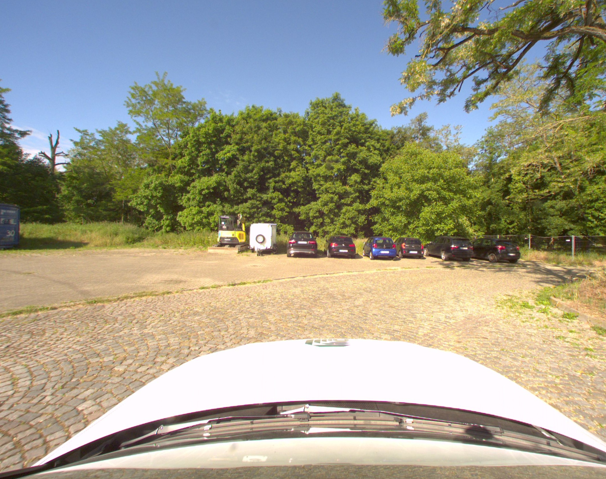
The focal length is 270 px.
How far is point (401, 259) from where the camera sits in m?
16.7

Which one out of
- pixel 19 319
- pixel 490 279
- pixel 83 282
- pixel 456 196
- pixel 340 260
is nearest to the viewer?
pixel 19 319

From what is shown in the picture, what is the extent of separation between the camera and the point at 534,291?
26.1 ft

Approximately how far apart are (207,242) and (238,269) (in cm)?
1160

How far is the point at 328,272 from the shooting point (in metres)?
10.7

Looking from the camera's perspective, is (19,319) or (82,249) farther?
(82,249)

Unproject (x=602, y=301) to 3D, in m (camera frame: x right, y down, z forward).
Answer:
(6.39, 1.31, 5.20)

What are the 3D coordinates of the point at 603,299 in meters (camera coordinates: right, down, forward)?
(6.38, 1.25, 5.19)

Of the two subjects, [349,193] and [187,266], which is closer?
[187,266]

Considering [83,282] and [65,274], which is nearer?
[83,282]

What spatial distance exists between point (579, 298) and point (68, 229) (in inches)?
1110

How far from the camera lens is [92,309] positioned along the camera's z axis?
5.44 metres

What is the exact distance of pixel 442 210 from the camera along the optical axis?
24203mm

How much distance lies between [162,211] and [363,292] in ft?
91.1

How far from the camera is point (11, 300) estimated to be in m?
6.12

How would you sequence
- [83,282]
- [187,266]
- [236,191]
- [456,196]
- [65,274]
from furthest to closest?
[236,191] → [456,196] → [187,266] → [65,274] → [83,282]

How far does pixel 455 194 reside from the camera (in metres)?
23.9

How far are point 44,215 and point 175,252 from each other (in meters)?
20.9

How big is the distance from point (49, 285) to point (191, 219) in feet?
64.5

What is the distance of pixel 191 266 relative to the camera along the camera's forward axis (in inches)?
474

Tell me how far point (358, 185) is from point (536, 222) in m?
25.9

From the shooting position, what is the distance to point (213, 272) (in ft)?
33.3

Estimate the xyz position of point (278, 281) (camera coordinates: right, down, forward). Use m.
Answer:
(-0.75, 1.32, 8.56)
